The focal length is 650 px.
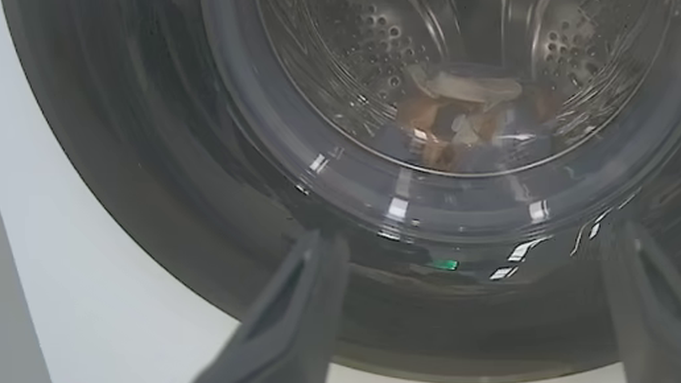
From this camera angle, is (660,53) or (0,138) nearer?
(660,53)

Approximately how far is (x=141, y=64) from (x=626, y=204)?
0.294 m

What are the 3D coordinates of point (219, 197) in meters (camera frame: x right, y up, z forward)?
(-0.068, -0.003, 0.405)

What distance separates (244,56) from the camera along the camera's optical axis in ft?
1.321

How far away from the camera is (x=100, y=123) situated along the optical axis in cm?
38.4

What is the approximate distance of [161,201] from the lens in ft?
1.331

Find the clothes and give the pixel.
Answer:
(458, 111)

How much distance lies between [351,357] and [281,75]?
18.5 centimetres

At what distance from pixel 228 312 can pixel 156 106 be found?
138 millimetres

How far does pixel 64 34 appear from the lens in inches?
13.75

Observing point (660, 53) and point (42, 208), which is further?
point (42, 208)

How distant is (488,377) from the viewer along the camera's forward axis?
423 mm

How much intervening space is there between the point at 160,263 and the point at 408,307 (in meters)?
0.155

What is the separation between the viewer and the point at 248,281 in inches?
16.60

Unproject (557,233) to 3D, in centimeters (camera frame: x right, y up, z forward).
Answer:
(13.8, -2.9, 39.5)

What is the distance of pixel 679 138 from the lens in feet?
1.122

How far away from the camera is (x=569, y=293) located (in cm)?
38.5
